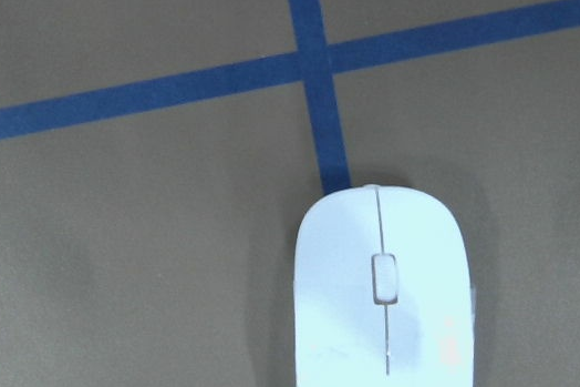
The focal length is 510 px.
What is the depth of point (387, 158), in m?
0.18
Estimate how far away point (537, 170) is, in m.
0.18
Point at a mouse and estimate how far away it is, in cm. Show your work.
Location: (384, 312)
Edge pixels: (293, 291), (470, 291)
Apparent size = 470 - 293 = 177 px
Actual size ≈ 5.5 cm
Depth = focal length · actual size / apparent size = 510 · 5.5 / 177 = 15.8 cm
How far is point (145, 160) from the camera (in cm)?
17.2
